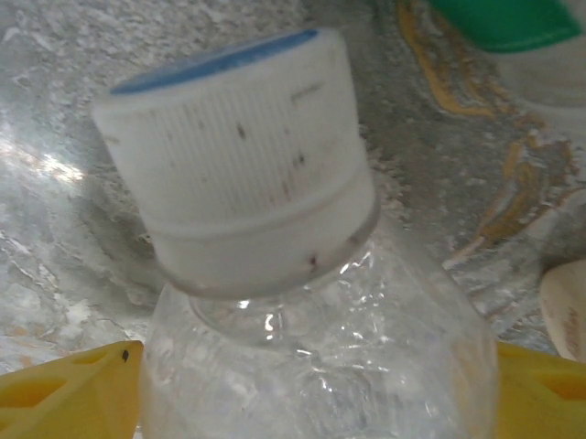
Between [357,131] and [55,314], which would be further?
[55,314]

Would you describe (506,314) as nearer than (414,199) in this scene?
No

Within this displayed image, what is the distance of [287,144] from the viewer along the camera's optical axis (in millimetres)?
64

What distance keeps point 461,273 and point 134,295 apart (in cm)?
9.4

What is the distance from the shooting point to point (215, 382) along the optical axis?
0.272ft

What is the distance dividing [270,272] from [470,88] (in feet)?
0.190

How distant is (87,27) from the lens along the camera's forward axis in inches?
2.50

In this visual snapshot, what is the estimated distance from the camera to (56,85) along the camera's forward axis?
0.068m

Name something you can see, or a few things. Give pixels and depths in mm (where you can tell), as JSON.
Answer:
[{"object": "clear bottle", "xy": [320, 367]}, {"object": "white cap", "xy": [239, 155], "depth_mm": 63}]

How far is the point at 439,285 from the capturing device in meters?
0.094

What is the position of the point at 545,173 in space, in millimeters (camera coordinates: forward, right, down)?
(89, 63, -12)

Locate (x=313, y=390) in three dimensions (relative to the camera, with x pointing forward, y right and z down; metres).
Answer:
(0.082, 0.004, 0.040)

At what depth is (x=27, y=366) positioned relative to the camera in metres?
0.108

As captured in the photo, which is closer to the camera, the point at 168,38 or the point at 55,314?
the point at 168,38

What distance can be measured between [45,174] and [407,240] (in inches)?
3.42

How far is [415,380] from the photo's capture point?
0.268 feet

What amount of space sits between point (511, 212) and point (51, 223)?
0.379ft

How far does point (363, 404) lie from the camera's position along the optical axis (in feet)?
0.269
